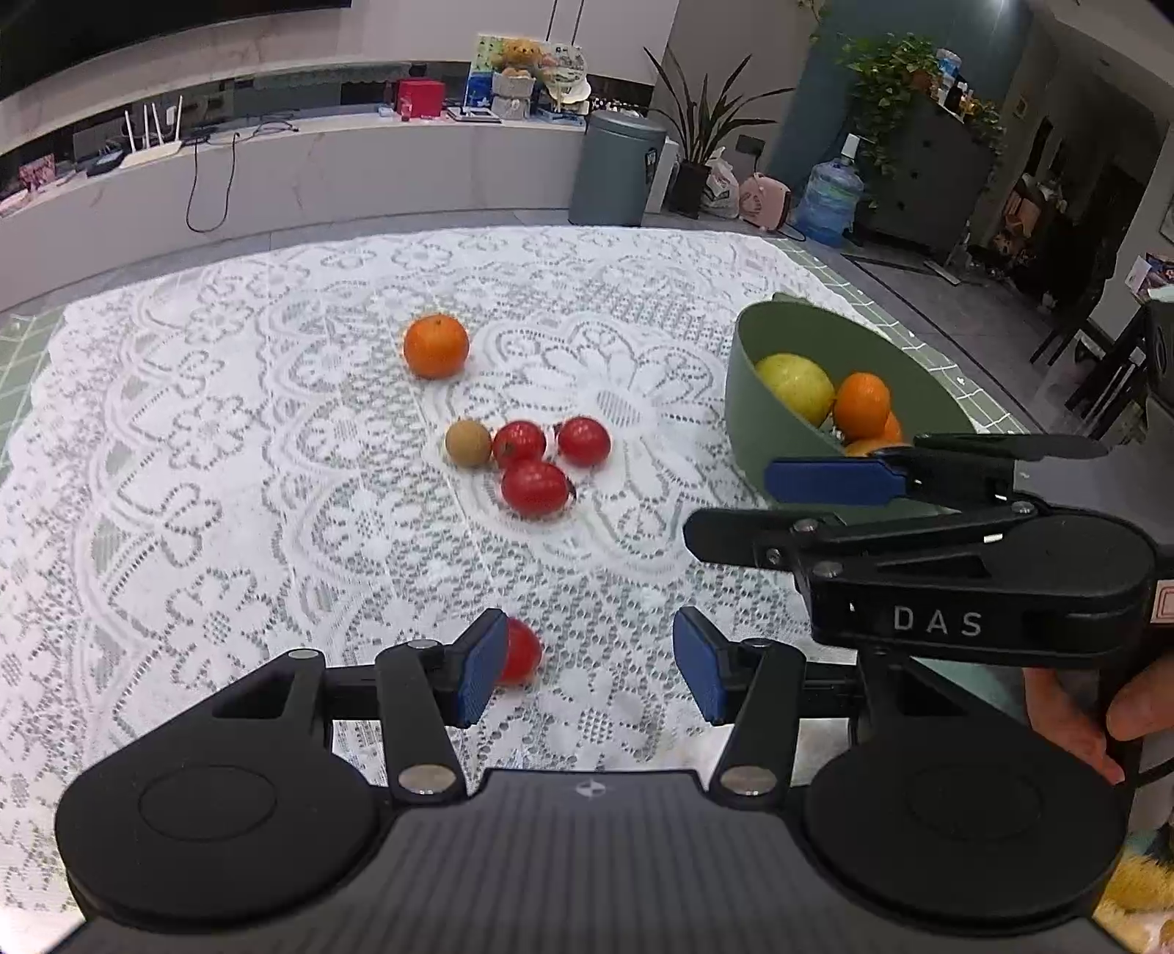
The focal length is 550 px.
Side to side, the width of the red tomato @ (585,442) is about 3cm.
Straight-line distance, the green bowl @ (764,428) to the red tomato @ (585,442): 10cm.
